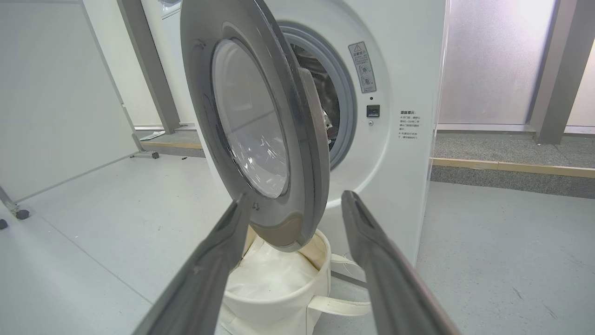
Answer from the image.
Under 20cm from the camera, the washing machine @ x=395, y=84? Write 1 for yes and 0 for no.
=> 0
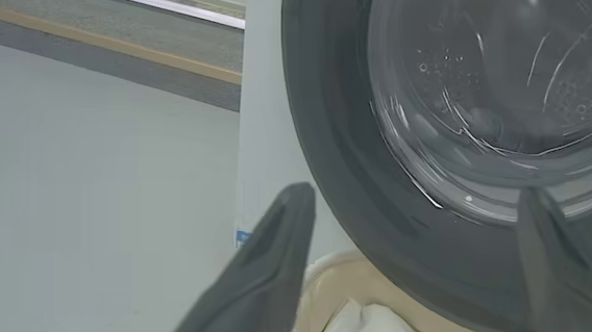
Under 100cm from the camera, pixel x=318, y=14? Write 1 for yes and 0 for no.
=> 1
